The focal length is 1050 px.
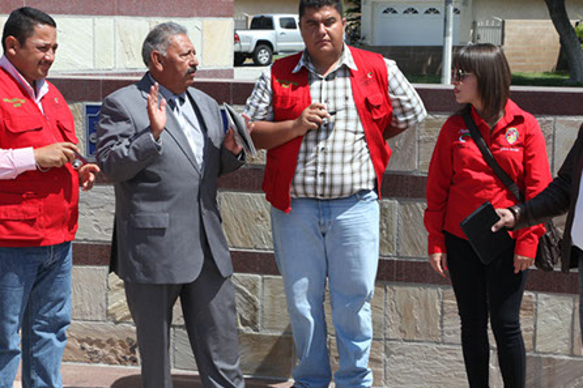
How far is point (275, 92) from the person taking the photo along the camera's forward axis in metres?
5.33

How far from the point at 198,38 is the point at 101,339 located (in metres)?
3.10

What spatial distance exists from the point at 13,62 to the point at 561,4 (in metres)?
28.5

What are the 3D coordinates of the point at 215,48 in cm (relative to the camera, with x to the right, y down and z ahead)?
(-63, -120, 872)

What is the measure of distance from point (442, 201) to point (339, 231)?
0.65 m

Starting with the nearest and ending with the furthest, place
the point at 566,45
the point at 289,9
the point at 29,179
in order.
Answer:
1. the point at 29,179
2. the point at 566,45
3. the point at 289,9

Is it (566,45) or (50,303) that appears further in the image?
(566,45)

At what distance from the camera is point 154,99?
4849 mm

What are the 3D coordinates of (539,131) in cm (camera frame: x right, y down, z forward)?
(115, -29, 481)

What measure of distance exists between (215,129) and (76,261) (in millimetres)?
1610

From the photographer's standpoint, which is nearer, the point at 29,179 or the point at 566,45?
the point at 29,179

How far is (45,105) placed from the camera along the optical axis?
4.81 meters

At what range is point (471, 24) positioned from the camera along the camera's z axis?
140 feet

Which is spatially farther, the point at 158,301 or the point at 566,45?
the point at 566,45

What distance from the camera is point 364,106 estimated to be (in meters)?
5.25

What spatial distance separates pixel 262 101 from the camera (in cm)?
535

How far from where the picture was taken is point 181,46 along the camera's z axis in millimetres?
4976

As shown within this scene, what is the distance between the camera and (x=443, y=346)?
568 centimetres

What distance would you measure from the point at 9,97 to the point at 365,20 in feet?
142

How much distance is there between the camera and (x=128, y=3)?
7.88 meters

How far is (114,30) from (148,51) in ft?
9.34

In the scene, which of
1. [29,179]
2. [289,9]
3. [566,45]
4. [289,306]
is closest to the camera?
[29,179]

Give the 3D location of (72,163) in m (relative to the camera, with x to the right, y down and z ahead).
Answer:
(-1.01, -0.14, 4.90)
